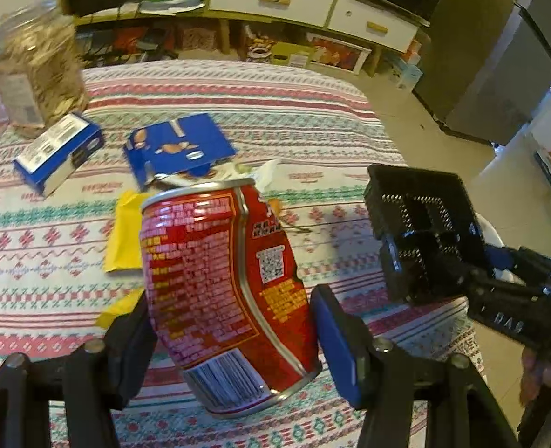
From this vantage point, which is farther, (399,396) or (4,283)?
(4,283)

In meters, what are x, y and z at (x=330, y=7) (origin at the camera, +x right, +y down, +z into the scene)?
(0.248, -0.829, 0.870)

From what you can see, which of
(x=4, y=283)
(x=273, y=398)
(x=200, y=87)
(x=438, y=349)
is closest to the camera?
(x=273, y=398)

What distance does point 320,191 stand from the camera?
0.303 m

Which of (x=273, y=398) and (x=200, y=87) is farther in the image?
(x=200, y=87)

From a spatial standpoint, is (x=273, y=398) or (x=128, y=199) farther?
(x=128, y=199)

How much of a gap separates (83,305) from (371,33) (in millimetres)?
1344

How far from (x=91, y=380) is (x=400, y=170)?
24.1 cm

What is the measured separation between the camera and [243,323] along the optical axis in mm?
88

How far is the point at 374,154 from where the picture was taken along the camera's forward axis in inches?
14.52

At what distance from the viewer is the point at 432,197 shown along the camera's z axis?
225mm

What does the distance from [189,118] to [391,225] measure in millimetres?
223

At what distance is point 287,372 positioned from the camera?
0.088 m

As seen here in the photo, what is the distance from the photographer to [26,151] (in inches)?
7.70

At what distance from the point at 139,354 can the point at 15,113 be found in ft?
1.027

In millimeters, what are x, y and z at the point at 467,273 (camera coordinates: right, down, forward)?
(136, 34, 166)

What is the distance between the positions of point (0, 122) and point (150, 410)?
382 mm

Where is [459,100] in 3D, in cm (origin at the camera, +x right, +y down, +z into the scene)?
(91.0, -57.1, 108.2)

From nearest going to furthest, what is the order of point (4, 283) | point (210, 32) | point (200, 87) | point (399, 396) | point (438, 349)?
point (399, 396) < point (4, 283) < point (438, 349) < point (200, 87) < point (210, 32)

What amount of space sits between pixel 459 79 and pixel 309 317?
4.825ft

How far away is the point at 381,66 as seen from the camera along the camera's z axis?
132.1 cm

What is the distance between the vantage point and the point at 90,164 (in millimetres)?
236

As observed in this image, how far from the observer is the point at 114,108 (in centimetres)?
27.9
